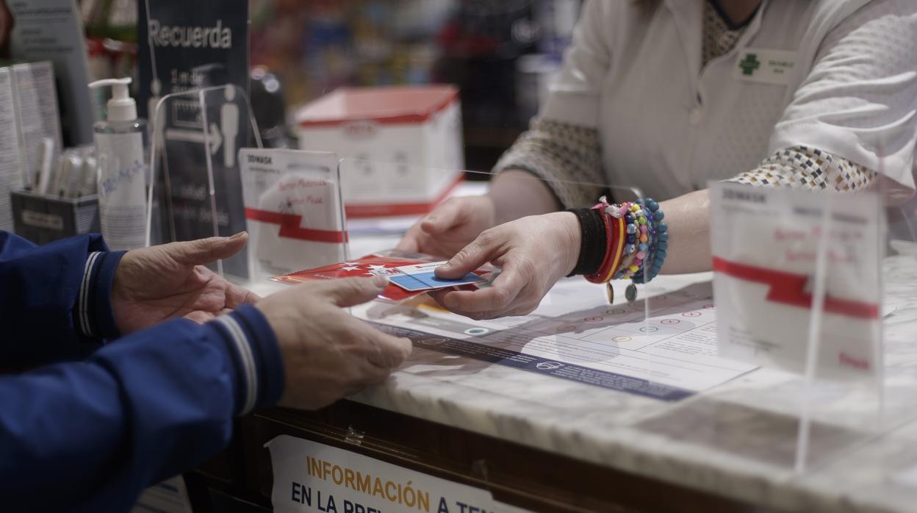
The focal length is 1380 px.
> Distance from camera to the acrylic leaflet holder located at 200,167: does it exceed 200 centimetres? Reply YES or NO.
NO
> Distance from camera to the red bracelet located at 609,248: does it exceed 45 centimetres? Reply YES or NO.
YES
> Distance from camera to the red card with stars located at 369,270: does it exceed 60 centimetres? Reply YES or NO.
YES
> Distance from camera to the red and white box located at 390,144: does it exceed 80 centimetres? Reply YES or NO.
YES
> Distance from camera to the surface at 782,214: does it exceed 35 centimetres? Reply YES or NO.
YES
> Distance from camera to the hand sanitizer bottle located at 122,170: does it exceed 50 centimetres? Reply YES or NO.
YES
